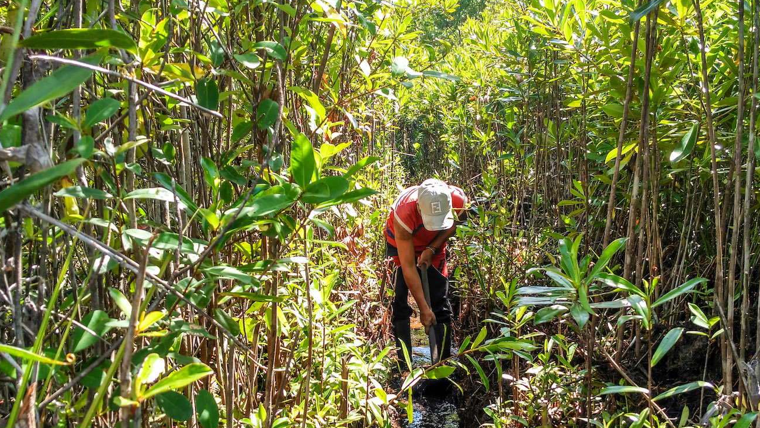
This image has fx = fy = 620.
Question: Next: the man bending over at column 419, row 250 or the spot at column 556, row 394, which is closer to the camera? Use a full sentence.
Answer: Of the spot at column 556, row 394 and the man bending over at column 419, row 250, the one nearer the lens is the spot at column 556, row 394.

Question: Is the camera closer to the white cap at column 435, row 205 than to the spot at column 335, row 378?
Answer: no

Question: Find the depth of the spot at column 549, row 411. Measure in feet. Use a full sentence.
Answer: The spot at column 549, row 411 has a depth from the camera of 7.2 feet.

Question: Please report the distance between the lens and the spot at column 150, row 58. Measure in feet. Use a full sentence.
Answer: The image puts the spot at column 150, row 58 at a depth of 4.1 feet.

